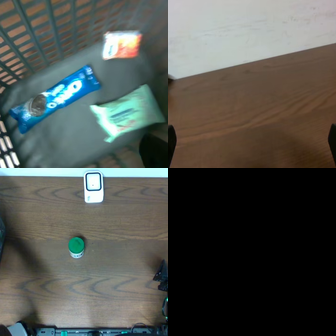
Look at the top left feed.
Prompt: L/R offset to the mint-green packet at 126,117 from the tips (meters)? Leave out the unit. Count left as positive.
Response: -0.127

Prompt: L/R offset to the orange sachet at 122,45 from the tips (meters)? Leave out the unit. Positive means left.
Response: -0.128

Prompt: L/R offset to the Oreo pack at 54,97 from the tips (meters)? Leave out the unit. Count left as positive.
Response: 0.022

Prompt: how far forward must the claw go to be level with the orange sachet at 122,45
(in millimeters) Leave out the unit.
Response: 279

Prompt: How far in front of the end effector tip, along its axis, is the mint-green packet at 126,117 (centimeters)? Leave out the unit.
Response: 18.7

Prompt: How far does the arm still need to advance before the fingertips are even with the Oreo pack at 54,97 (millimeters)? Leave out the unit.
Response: 219

